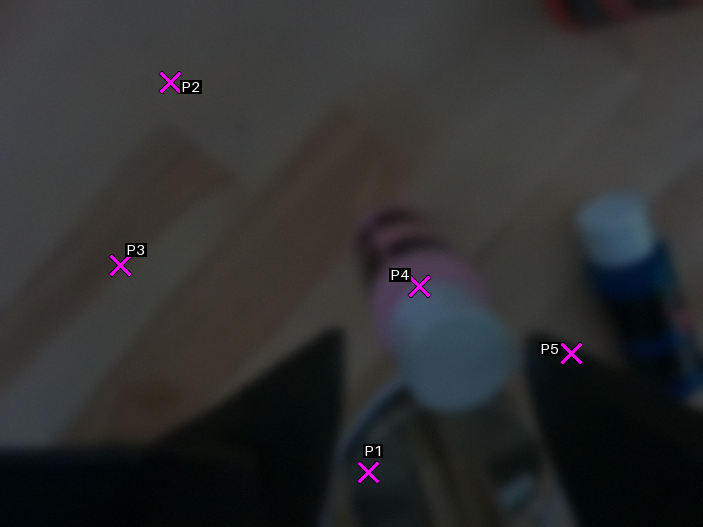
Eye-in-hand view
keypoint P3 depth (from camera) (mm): 195
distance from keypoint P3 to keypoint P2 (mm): 74
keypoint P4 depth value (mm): 120
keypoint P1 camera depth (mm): 224
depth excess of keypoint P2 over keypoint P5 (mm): 86
